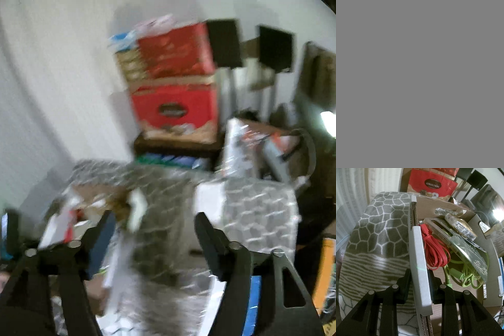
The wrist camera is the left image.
[request] Depth reading at the blanket seen at (159, 207)?
[reply] Measured from the camera, the blanket seen at (159, 207) is 0.307 meters away.
[request] What is the true 3D distance from the blanket seen at (159, 207) to the box seen at (97, 202)?
[reply] A straight line from the blanket seen at (159, 207) to the box seen at (97, 202) would be 0.127 meters long.
[request] If you measured from the camera, would the point at (49, 137) or the point at (67, 222) be closer?
[reply] When the point at (49, 137) and the point at (67, 222) are compared by distance to the camera, the closer is the point at (67, 222).
[request] For the log: distance between the point at (148, 276) and the point at (49, 137)?
[reply] The distance separating the point at (148, 276) and the point at (49, 137) is roughly 0.500 meters.
[request] I need to know: is the point at (80, 185) nearer the camera than the point at (148, 276) is?
[reply] No.
[request] Guess how far the box seen at (97, 202) is from the lens.
[reply] The camera depth at the box seen at (97, 202) is 0.296 meters.
